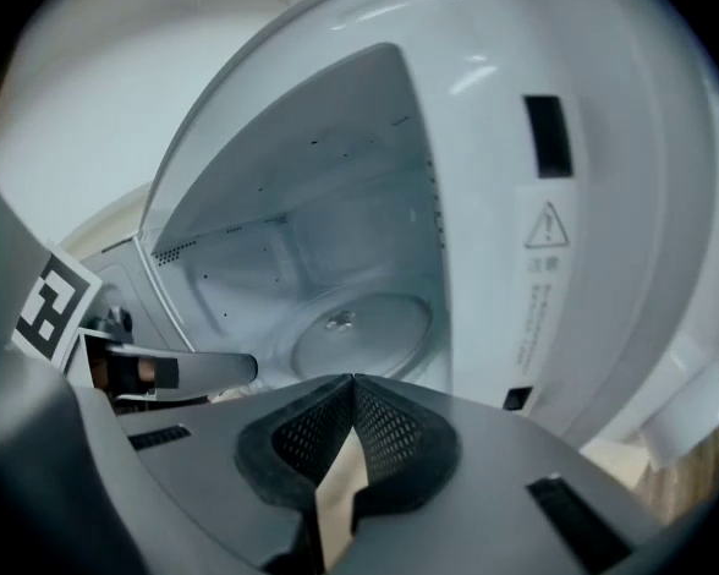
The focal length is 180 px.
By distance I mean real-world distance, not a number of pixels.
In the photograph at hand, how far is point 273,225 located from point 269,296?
0.143 meters

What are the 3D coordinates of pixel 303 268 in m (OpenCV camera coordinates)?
(-0.126, -0.043, 0.405)

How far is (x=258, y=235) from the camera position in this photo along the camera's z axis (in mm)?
314

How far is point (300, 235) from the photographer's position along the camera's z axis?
0.379 metres

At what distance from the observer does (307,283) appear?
1.341ft

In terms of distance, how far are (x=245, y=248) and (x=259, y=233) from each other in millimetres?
45

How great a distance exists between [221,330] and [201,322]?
39 mm

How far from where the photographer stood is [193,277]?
0.205 metres

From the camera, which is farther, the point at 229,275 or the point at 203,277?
the point at 229,275

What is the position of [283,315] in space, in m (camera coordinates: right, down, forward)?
(-0.150, 0.054, 0.344)

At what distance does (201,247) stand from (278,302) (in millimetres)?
176

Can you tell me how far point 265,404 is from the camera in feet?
0.217

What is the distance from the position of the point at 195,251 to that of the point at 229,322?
0.403 feet

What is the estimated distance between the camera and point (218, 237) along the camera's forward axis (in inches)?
9.36

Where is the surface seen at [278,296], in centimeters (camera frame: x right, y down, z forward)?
(-16.4, 1.9, 35.4)

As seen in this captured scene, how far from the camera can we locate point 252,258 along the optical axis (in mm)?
307

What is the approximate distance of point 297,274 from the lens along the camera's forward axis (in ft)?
1.301

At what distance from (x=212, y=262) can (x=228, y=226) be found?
62 millimetres

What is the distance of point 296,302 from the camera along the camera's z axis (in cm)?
37.7
